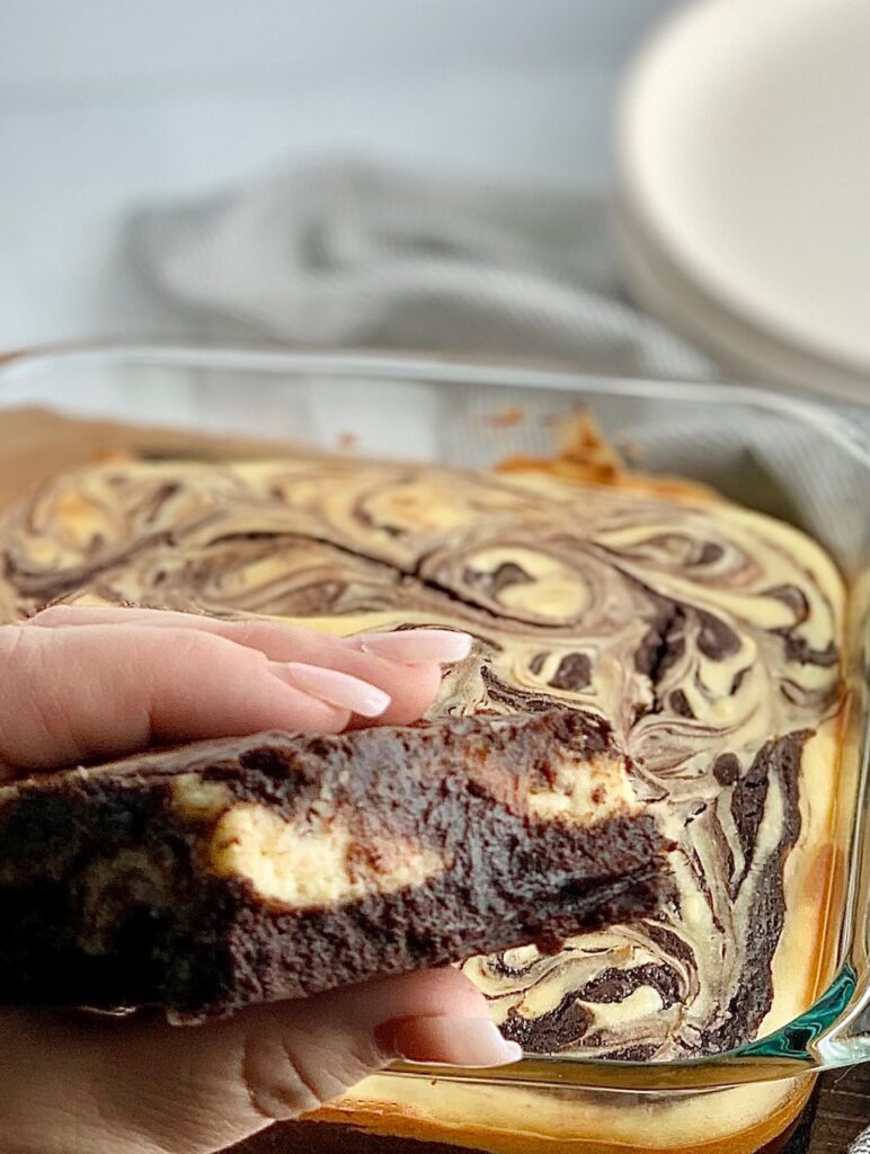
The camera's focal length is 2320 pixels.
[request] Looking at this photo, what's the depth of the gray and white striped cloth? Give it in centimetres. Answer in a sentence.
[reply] It's about 98.4 cm away.
